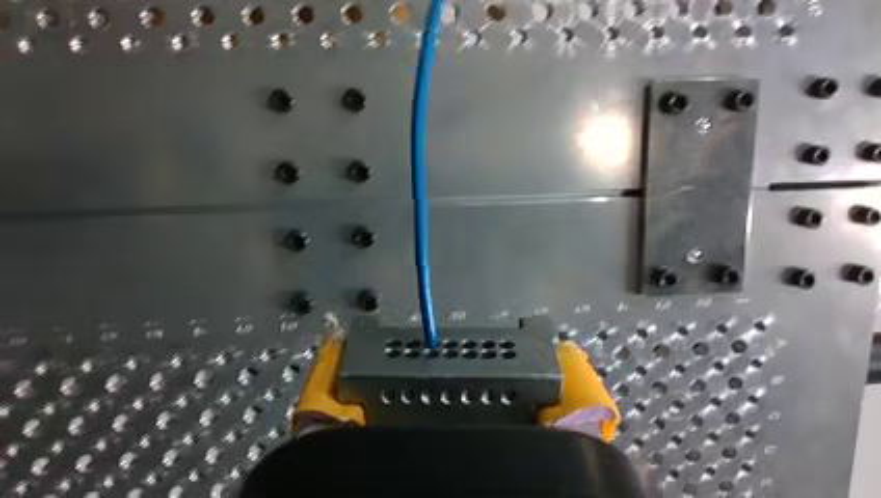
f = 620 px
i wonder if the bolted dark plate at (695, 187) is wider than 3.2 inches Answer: no
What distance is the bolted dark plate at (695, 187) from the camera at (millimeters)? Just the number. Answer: 288
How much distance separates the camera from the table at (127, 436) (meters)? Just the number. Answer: 0.297
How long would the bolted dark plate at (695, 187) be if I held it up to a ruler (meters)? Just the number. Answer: 0.098
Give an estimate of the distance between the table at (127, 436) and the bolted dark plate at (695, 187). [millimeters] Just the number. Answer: 289
